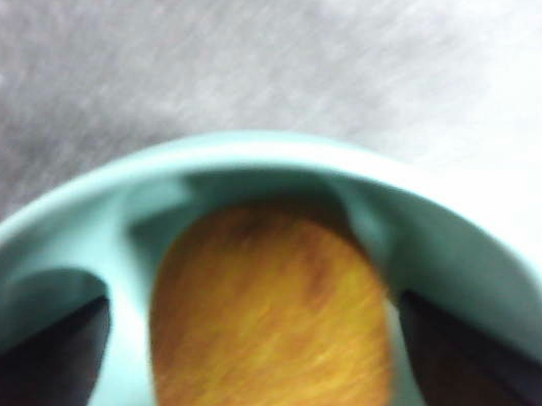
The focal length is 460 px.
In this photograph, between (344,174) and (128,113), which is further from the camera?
(128,113)

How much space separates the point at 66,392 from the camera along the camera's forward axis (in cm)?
9.9

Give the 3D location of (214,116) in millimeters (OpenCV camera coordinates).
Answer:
(-15, -23, 123)

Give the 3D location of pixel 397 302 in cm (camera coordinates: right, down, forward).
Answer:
(3.3, 2.6, 12.4)

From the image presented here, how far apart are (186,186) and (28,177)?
52 millimetres

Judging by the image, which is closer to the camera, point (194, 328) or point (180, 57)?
point (194, 328)

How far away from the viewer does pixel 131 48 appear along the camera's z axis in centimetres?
11.5

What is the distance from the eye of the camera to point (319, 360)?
9.4 centimetres

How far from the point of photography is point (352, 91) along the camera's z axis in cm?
12.5

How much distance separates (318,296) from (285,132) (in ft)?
0.167

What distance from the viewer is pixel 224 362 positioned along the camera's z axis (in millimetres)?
91

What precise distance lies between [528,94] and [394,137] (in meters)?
0.039

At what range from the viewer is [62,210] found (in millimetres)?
82

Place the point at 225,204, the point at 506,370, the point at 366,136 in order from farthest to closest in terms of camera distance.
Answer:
the point at 366,136 > the point at 225,204 > the point at 506,370

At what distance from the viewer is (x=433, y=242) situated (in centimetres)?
10.4

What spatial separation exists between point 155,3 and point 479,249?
9.2cm

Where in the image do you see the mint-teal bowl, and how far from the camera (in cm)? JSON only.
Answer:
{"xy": [230, 159], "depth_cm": 7.2}

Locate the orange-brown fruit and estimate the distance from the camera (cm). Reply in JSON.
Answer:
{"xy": [270, 328], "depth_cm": 9.1}

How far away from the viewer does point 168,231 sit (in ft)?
0.359
